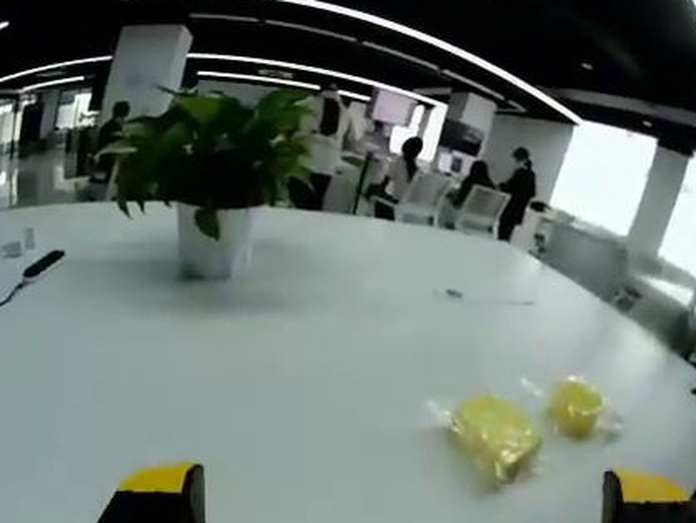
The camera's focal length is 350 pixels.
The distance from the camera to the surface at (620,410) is 40.0 cm.
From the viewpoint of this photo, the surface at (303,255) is 75.4 cm away.
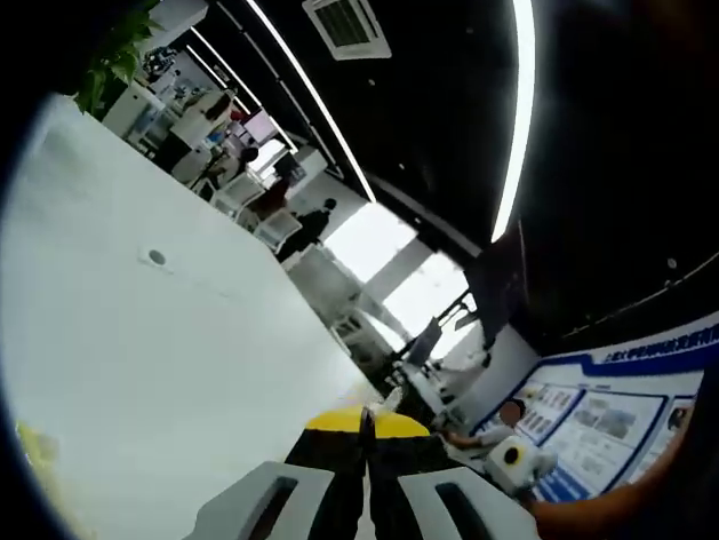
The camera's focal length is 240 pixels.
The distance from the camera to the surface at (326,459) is 6.0 cm.
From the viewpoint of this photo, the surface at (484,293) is 90.5 cm away.
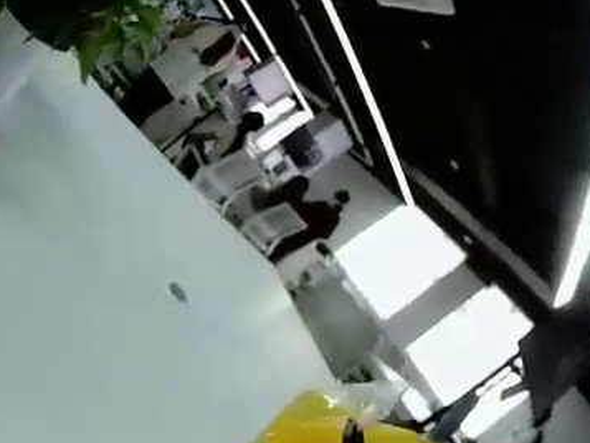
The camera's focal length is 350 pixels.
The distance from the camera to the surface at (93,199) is 48.6 cm.
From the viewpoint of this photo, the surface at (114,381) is 29.6 cm away.
